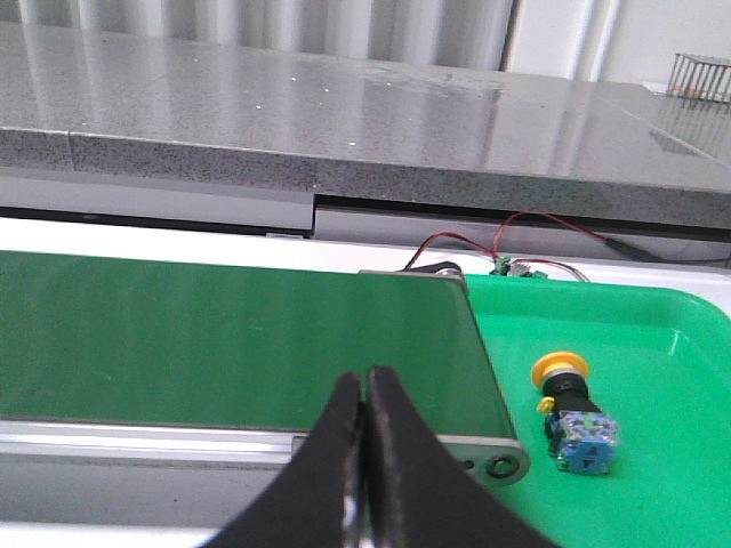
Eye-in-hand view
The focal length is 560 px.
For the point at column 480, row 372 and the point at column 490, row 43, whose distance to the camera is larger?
point at column 490, row 43

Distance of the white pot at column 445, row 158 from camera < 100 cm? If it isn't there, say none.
none

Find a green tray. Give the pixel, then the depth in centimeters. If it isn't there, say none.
column 674, row 344, 47.2 cm

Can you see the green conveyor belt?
Yes

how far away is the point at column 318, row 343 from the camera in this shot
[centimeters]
32.3

